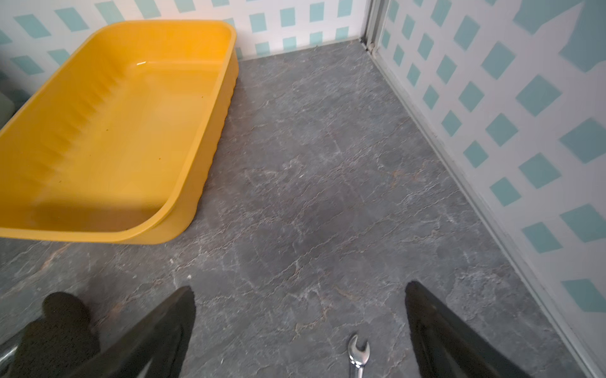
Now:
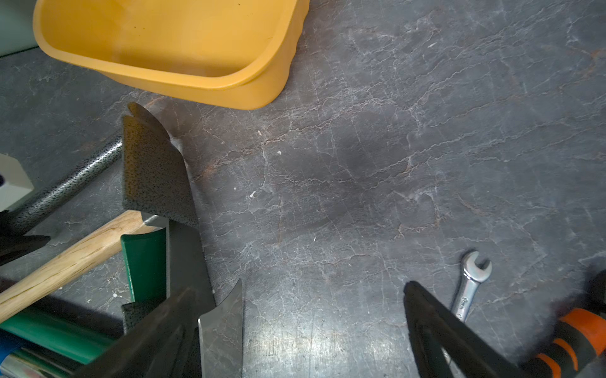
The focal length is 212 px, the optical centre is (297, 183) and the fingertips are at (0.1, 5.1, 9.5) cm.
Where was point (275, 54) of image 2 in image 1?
[176, 201]
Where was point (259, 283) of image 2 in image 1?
out of view
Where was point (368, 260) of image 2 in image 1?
[272, 371]
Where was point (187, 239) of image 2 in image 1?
out of view
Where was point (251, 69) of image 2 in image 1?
[158, 216]
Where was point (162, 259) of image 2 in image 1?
out of view
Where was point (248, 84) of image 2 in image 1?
[157, 227]
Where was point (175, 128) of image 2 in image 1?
[86, 269]
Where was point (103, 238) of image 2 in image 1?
out of view
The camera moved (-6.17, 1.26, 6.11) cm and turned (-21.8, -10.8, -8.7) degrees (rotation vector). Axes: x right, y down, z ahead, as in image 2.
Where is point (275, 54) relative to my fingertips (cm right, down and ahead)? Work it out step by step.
Same point in image 1: (176, 201)
Lens distortion: small, but non-square pixels can throw off triangulation
Depth by eye ≈ 15.0 cm
Right of the camera ≈ -1.6 cm
Down from the camera ≈ -8.5 cm
From the fingertips = (right, down, depth) - fingertips = (-1.6, -8.5, 15.0) - (0.1, 5.1, 9.5) = (-1.7, -13.6, 5.5) cm
Would closing now pinch that exact spot? no
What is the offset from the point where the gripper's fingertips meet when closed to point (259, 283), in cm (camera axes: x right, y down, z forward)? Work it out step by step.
Same point in image 1: out of view, so can't triangulate
Depth by eye ≈ 19.9 cm
Right of the camera ≈ -3.6 cm
Down from the camera ≈ 8.8 cm
From the fingertips = (right, down, depth) - fingertips = (-3.6, 8.8, 19.9) - (0.1, 5.1, 9.5) = (-3.7, 3.7, 10.4) cm
Would closing now pinch that exact spot? no
